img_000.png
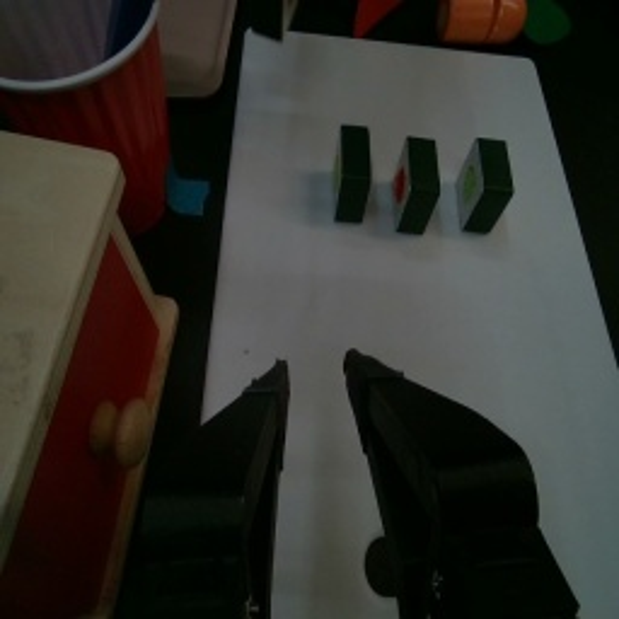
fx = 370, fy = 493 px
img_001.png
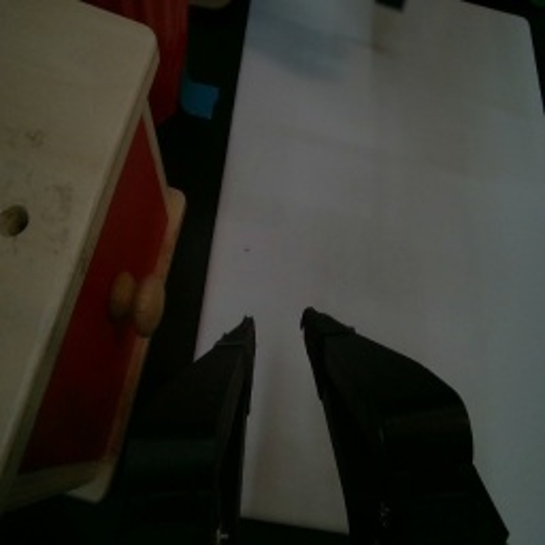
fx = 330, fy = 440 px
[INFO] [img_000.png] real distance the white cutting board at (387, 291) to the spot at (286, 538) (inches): 4.8
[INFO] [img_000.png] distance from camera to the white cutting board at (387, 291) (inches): 9.1
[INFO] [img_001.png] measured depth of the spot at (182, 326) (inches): 7.4
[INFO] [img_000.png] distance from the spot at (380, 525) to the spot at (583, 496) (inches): 4.3
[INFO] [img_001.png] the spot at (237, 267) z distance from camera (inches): 7.9
